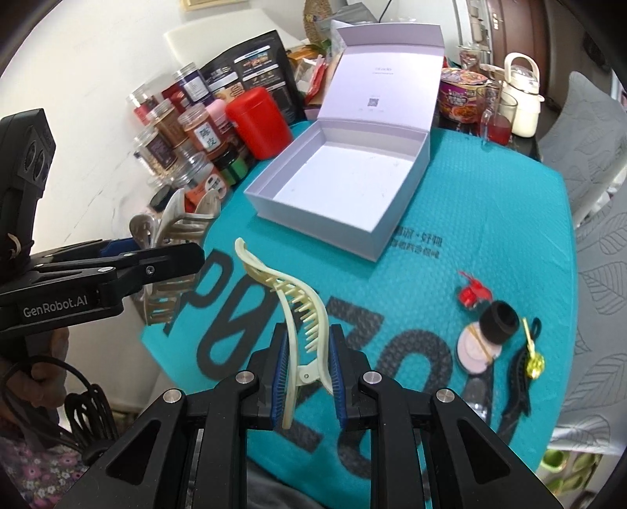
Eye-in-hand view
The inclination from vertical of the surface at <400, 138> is 3 deg.
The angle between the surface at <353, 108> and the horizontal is 32 deg.
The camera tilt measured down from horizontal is 53 deg.
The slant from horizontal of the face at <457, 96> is 83 deg.
